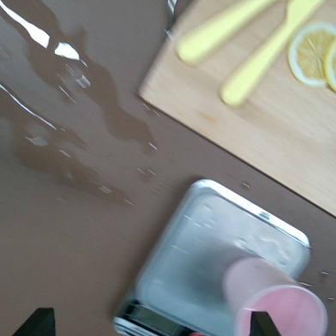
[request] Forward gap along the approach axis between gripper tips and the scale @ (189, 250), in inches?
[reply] 7 in
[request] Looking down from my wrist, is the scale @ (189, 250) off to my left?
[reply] No
